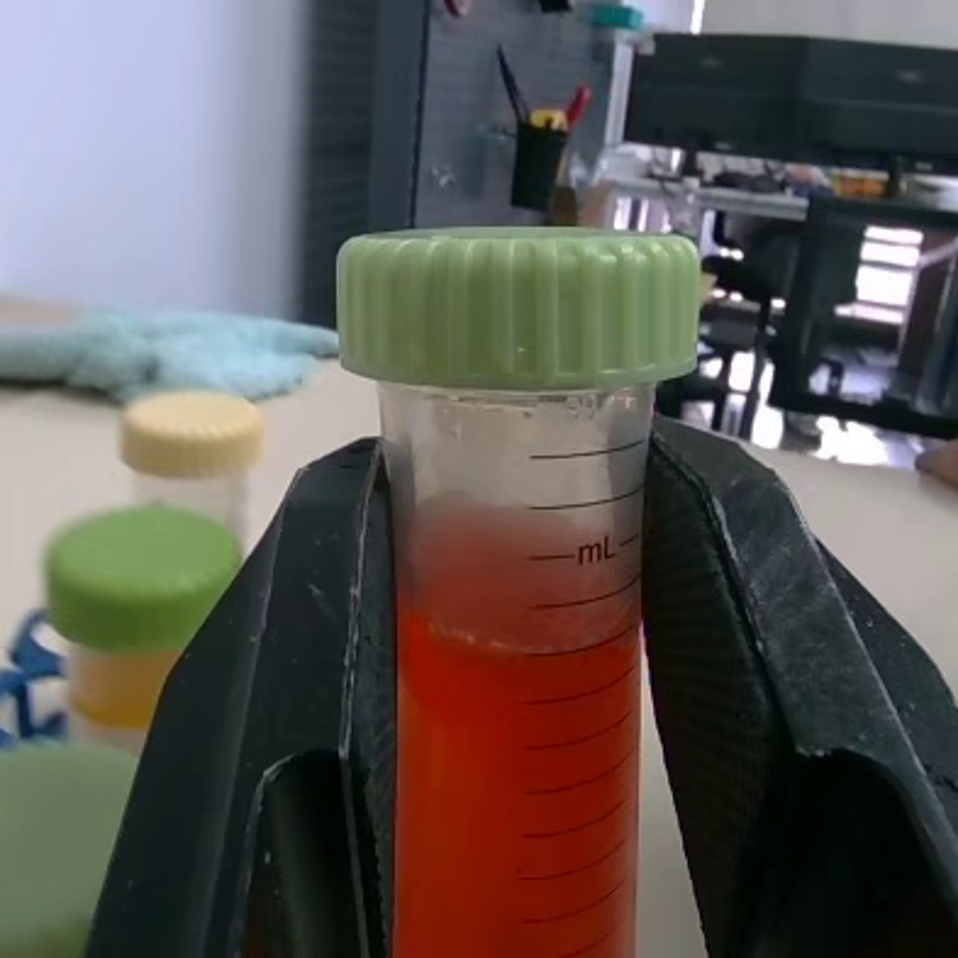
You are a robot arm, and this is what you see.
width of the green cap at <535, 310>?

Probably around 13 mm.

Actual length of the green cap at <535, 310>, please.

I make the green cap at <535, 310> about 31 mm.

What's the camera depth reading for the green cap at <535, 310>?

The camera is 75 mm from the green cap at <535, 310>.

